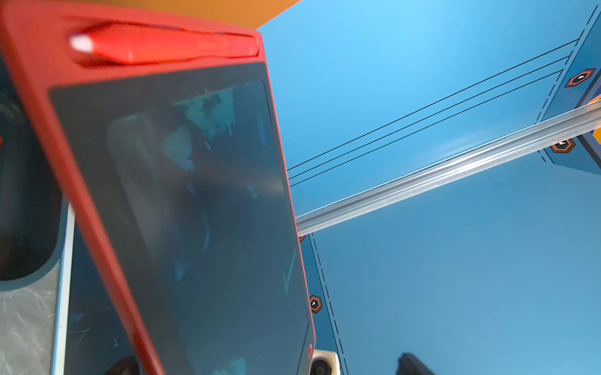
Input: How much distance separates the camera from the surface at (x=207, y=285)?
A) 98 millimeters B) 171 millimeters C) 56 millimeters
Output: A
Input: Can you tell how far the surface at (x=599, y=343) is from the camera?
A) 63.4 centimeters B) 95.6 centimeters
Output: A
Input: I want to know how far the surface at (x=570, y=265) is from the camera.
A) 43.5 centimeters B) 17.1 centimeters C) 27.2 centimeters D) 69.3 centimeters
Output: D
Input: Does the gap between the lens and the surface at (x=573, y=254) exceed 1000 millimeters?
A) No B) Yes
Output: A
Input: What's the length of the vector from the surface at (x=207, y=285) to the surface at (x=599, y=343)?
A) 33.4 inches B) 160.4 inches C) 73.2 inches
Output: A
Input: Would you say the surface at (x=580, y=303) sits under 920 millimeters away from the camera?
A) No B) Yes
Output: B
